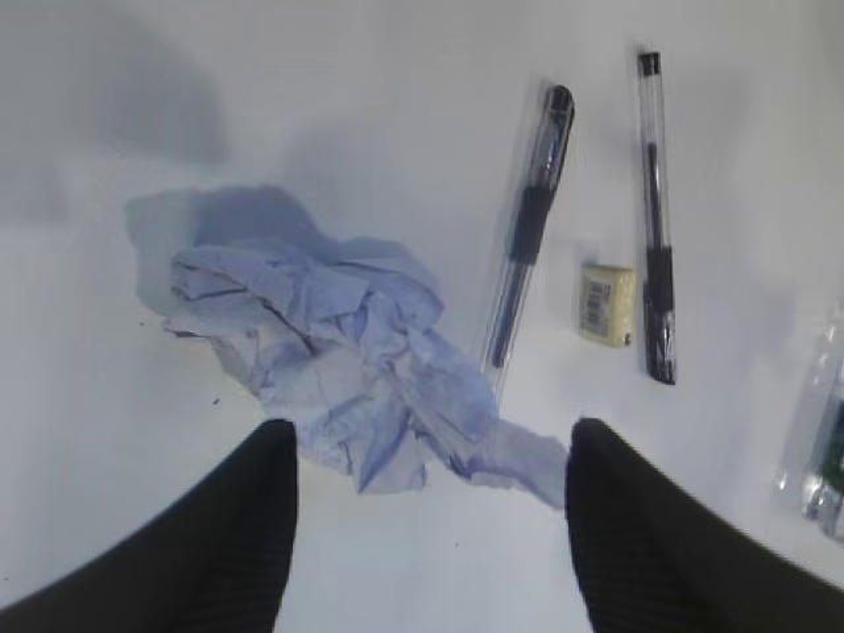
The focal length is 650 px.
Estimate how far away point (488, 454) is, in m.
0.182
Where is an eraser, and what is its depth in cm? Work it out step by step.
Pixel: (605, 303)
Edge pixels: (606, 265), (606, 346)
Span in the image = 346 - 265 = 81 px
Real span ≈ 3.3 cm
Depth = focal length × real span / span in the image = 650 × 3.3 / 81 = 26.5 cm
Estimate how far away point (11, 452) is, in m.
0.181
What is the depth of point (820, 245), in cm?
36.5
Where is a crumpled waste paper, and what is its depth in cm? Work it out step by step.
Pixel: (331, 342)
Edge pixels: (302, 453), (440, 304)
Span in the image = √((440 - 302)² + (453 - 304)²) = 203 px
Real span ≈ 6.0 cm
Depth = focal length × real span / span in the image = 650 × 6.0 / 203 = 19.2 cm
